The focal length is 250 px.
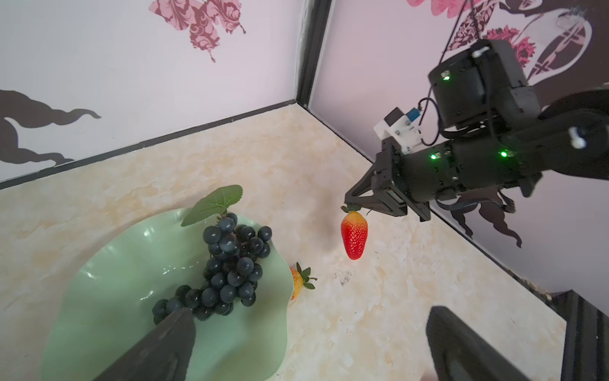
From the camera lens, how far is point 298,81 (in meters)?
0.72

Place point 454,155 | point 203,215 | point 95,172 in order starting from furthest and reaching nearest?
point 95,172 > point 203,215 > point 454,155

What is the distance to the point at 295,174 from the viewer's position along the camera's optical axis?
0.51 m

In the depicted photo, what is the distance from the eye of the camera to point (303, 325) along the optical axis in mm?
332

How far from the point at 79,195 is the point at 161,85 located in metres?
0.23

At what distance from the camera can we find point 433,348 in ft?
0.30

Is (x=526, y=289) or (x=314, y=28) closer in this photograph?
(x=526, y=289)

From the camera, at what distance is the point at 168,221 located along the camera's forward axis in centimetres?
32.4

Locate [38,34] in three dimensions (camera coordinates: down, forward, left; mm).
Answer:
(-201, 340, 366)

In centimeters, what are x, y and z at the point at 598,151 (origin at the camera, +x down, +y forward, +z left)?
(-2.4, 15.7, -19.1)

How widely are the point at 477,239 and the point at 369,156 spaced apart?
306 mm

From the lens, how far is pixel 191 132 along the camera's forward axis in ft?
1.79

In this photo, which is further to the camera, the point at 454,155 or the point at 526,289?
the point at 526,289

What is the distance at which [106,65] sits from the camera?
0.41 metres

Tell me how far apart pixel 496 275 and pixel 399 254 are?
18.8cm

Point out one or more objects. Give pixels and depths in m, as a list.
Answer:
- mint-green fruit bowl (112, 297): 0.281 m
- red strawberry (353, 235): 0.331 m

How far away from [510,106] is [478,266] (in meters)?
0.35

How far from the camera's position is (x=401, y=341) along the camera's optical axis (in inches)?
13.59
